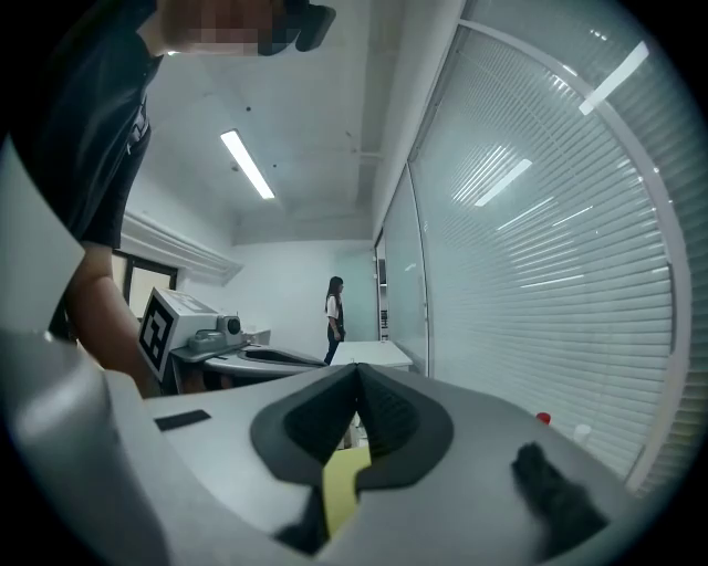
I'd like the distance from the camera to the spot at pixel x=285, y=167. A rough figure will do.

About 244 cm.

How much extra depth does the spot at pixel x=243, y=313 have over the spot at pixel x=424, y=290? A rough figure will do.

The spot at pixel x=243, y=313 is farther by 192 cm.

How far is the spot at pixel x=412, y=312 from where the picture was taken? A rough figure will do.

Somewhere near 135 cm.

Depth reading at the spot at pixel x=410, y=287? A rough figure will do.

138 cm or so.

Distance, the spot at pixel x=410, y=287 to the spot at pixel x=243, y=313? A rough figure will do.

Close to 331 cm.

What depth would a depth sensor at the camera report for the spot at pixel x=308, y=208? A rough figure will do.

Roughly 354 cm.

Along the viewing direction, how far away is the spot at pixel x=264, y=241? A rough figure will do.

Close to 334 cm.

